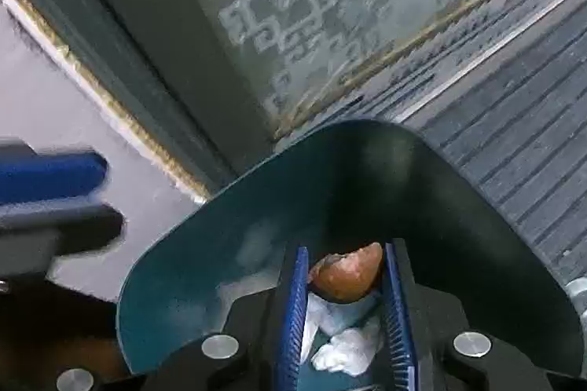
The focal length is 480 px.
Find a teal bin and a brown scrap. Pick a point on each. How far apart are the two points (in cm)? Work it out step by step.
Teal bin: pixel (456, 196), depth ~ 28.7 cm
Brown scrap: pixel (346, 268), depth ~ 11.7 cm
Difference across the image ~ 6.8 cm
Depth difference = 28.7 - 11.7 = 17.0 cm
Distance = sqrt(difference across the image**2 + depth difference**2) = sqrt(6.8**2 + 17.0**2) = 18.3 cm
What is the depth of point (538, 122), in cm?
58.8
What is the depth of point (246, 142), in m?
0.427
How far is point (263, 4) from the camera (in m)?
0.327
